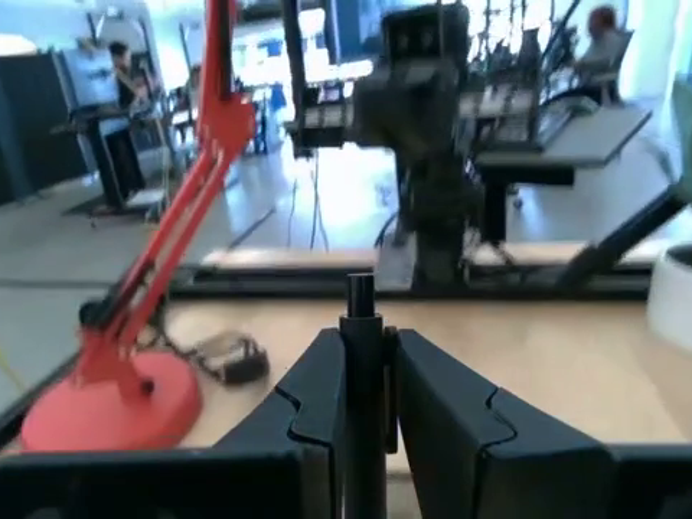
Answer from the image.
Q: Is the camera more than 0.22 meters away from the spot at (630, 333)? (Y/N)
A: Y.
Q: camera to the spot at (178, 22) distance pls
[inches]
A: It's roughly 181.7 inches from the lens.
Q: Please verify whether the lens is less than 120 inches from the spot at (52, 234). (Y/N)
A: N.
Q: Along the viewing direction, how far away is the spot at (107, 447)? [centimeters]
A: Close to 34.0 centimeters.
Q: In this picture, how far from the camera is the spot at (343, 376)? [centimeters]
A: 8.0 centimeters from the camera.
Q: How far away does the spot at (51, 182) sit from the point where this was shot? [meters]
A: Somewhere near 4.624 meters.
